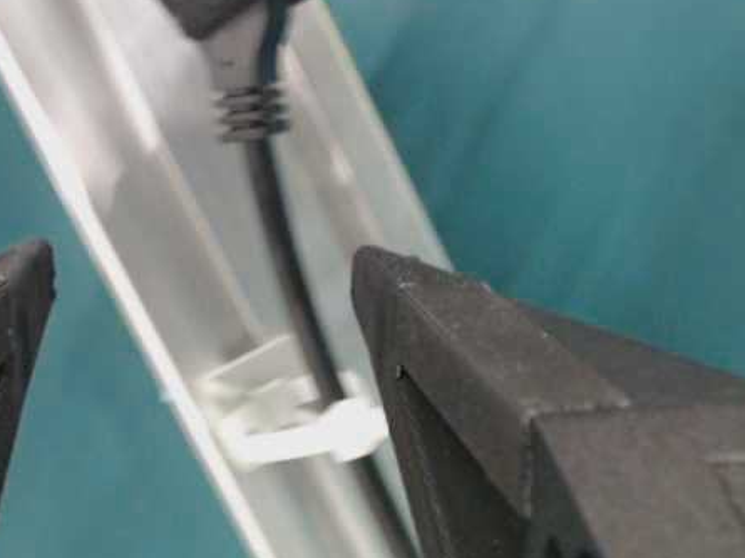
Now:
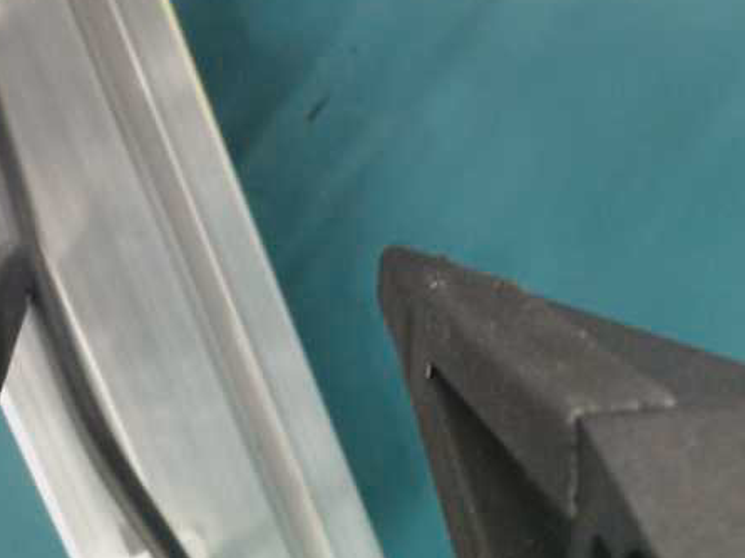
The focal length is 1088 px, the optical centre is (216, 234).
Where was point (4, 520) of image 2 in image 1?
[97, 367]
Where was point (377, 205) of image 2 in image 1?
[455, 15]
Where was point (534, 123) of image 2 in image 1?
out of view
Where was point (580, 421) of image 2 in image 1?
on the gripper
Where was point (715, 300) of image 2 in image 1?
out of view
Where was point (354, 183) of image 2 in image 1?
out of view
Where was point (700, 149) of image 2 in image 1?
out of view
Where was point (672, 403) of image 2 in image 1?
on the gripper
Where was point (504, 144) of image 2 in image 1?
out of view
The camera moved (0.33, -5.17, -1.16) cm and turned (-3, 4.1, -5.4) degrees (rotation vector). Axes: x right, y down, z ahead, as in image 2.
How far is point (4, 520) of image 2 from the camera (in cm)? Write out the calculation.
Match in image 1: (97, 367)
Lens distortion: small
Corrected for the turn = (97, 367) rotated by (3, -4.1, 5.4) degrees = (9, 295)
Shift in y = 295 - 520 = -225 px
Pixels from centre = 295 - 234 = 61 px
Depth = (focal length * move down - pixels from centre * move ahead) / shift = (1088 * (-5.17) - 61 * (-1.16)) / (-225) = (-5624.96 - (-70.76)) / (-225) = -5554.2 / (-225) = 24.7 cm
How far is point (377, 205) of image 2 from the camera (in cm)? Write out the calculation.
Match in image 1: (455, 15)
Lens distortion: small
Corrected for the turn = (455, 15) rotated by (3, -4.1, 5.4) degrees = (399, -22)
Shift in y = -22 - 205 = -227 px
Pixels from centre = -22 - 234 = -256 px
Depth = (focal length * move down - pixels from centre * move ahead) / shift = (1088 * (-5.17) - (-256) * (-1.16)) / (-227) = (-5624.96 - 296.96) / (-227) = -5921.92 / (-227) = 26.1 cm
